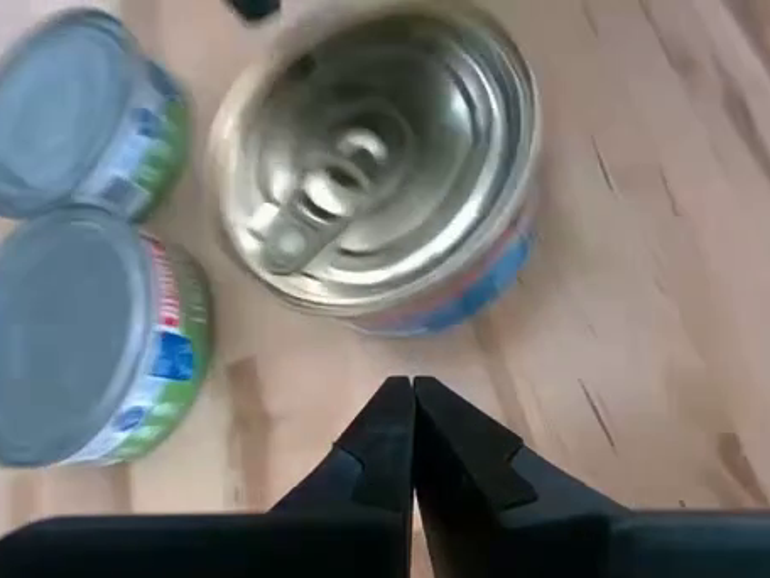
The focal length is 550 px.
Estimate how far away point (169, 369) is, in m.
0.168
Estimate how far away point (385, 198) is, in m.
0.128
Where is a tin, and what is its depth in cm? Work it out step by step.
Location: (375, 141)
Edge pixels: (211, 168), (534, 168)
Span in the image = 534 - 211 = 323 px
Real span ≈ 7.7 cm
Distance from the camera = focal length * real span / span in the image = 550 * 7.7 / 323 = 13.1 cm
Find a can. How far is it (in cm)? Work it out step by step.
Location: (81, 345)
Edge pixels: (81, 207), (81, 462)
Span in the image = 462 - 207 = 255 px
Real span ≈ 8.4 cm
Distance from the camera = focal length * real span / span in the image = 550 * 8.4 / 255 = 18.1 cm
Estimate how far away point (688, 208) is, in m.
0.143
